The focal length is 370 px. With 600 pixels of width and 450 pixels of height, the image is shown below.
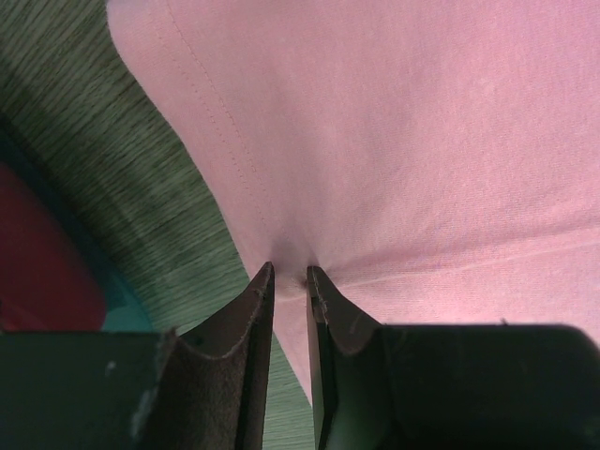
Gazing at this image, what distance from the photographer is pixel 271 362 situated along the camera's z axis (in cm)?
18.9

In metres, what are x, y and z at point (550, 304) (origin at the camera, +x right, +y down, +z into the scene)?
(0.093, 0.029, 0.135)

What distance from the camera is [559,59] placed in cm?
10.0

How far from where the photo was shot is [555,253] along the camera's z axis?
125mm

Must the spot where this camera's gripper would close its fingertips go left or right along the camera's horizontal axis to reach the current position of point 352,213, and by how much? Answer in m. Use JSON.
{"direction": "right", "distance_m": 0.023}

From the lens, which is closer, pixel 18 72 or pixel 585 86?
pixel 585 86

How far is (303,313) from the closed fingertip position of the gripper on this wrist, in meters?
0.03

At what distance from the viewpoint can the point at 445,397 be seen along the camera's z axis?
0.03 m

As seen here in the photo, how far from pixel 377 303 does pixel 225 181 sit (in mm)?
81

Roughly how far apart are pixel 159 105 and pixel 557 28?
0.13 metres

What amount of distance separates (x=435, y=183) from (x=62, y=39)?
0.15m

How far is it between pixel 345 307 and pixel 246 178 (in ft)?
0.23

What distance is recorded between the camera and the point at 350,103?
0.12 m

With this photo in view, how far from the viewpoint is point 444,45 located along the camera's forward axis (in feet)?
0.35

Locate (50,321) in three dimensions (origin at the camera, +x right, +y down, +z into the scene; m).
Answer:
(-0.095, 0.036, 0.138)

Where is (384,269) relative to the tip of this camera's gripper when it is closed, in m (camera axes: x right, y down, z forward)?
(0.037, -0.001, -0.003)

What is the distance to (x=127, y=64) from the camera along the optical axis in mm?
136

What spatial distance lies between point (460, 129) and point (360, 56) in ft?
0.13

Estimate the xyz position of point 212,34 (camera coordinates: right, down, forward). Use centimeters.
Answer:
(-3.0, -6.5, 12.3)

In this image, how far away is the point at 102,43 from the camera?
0.14 m

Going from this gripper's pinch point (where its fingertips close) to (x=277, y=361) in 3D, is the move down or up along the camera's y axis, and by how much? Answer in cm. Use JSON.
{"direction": "down", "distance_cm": 5.0}

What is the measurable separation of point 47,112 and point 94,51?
41 mm

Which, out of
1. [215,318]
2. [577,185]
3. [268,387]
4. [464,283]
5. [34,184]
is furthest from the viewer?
[268,387]

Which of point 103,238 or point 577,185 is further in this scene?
point 103,238

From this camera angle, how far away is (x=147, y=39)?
0.13 metres

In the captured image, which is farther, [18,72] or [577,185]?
[18,72]

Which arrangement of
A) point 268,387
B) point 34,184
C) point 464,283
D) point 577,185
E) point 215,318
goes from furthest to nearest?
point 268,387 → point 34,184 → point 464,283 → point 577,185 → point 215,318
